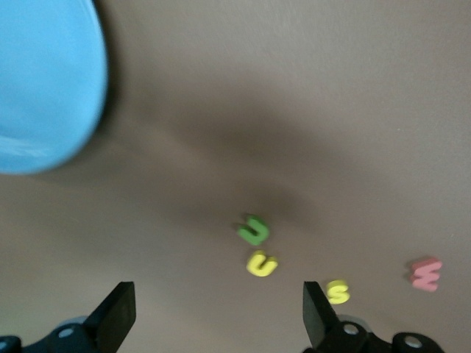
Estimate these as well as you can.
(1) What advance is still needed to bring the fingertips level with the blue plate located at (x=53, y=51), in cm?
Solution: About 6.5 cm
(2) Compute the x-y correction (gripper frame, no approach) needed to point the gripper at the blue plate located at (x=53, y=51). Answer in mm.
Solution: Left: 131 mm, up: 155 mm
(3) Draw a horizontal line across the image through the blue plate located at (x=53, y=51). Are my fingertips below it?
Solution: Yes
